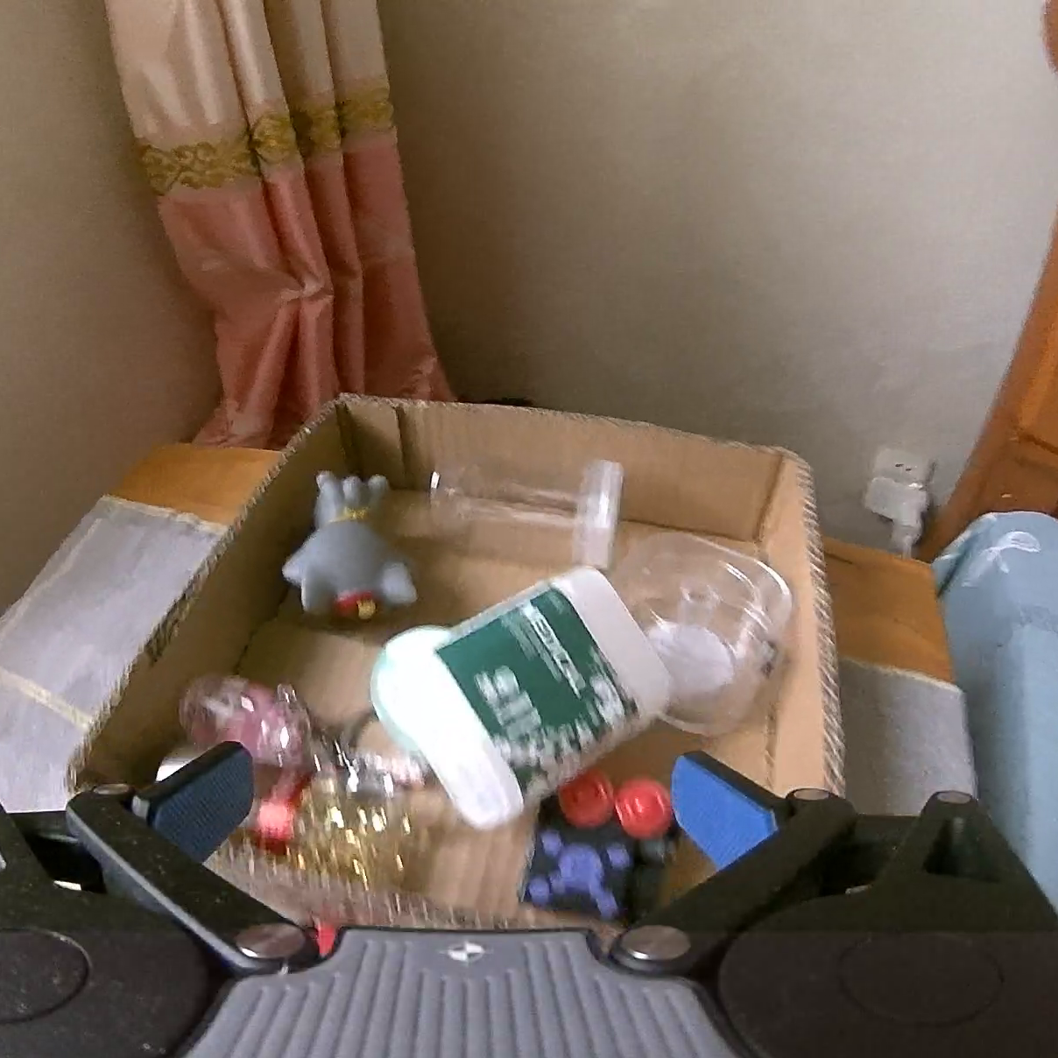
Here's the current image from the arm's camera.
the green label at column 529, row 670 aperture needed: 4.7 centimeters
